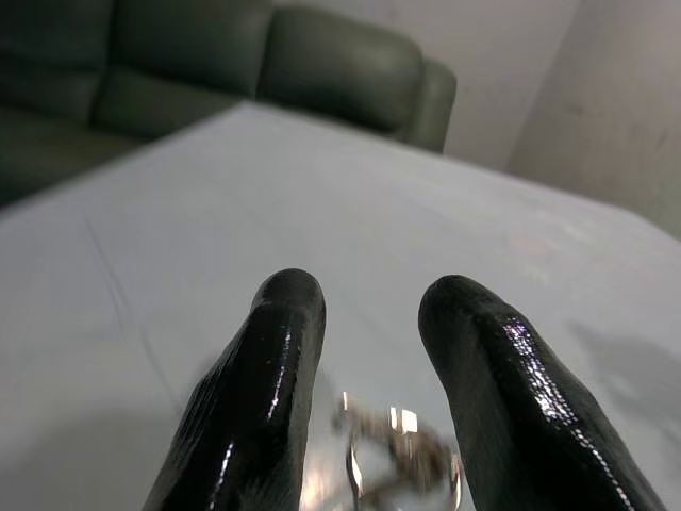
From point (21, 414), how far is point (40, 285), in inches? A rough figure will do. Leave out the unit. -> 3
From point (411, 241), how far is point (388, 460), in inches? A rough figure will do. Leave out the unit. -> 9
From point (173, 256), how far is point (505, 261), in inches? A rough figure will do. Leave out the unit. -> 11
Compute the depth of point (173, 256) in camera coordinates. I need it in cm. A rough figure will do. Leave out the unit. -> 25
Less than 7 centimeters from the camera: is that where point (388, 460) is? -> No
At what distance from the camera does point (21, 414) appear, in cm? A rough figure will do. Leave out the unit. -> 14
